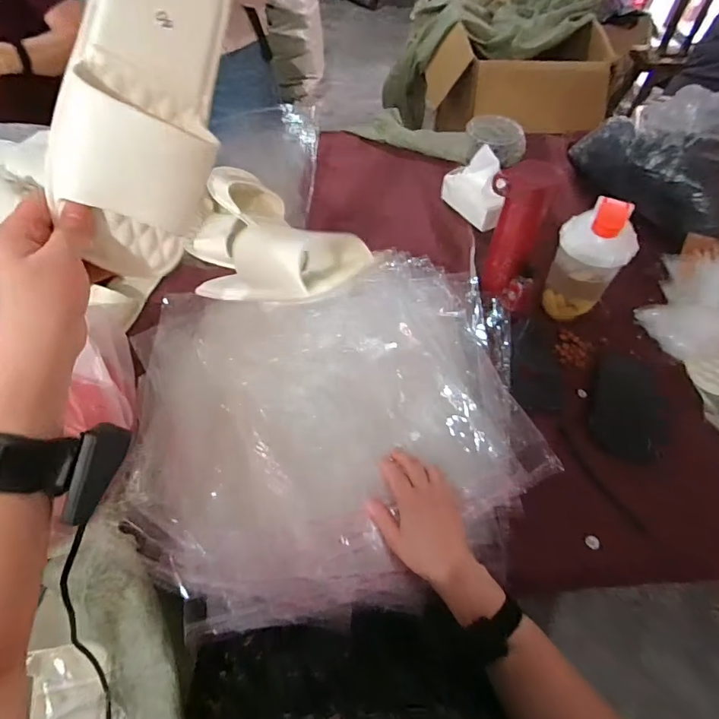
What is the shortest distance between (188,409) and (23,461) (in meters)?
0.30

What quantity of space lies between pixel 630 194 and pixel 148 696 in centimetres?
114.1

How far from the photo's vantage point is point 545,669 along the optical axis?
1.390 feet

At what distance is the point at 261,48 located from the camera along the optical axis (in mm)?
1074

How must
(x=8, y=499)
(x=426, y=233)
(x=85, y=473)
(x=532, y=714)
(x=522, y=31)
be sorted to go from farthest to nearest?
1. (x=522, y=31)
2. (x=426, y=233)
3. (x=532, y=714)
4. (x=85, y=473)
5. (x=8, y=499)

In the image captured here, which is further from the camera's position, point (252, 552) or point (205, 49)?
point (252, 552)

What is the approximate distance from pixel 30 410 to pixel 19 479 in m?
0.04

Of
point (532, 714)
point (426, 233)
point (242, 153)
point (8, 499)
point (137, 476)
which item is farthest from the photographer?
point (242, 153)

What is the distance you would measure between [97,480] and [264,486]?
0.22 meters

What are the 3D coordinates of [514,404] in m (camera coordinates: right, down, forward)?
(0.208, 0.061, 0.587)

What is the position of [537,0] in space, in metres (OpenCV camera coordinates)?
(0.821, -1.654, 2.014)

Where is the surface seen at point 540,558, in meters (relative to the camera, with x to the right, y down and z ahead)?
(0.270, 0.297, 0.653)

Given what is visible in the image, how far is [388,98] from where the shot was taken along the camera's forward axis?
2318 millimetres

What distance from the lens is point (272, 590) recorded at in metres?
0.47

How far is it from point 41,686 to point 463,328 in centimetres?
75.8

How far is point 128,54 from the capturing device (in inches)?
11.94

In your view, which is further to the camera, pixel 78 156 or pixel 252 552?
pixel 252 552

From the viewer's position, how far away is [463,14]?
6.109 ft

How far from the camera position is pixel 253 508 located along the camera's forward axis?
20.00 inches

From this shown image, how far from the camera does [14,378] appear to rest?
28.0cm

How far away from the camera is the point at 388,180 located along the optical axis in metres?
0.98

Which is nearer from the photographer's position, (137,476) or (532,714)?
(532,714)

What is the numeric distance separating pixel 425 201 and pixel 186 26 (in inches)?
25.86
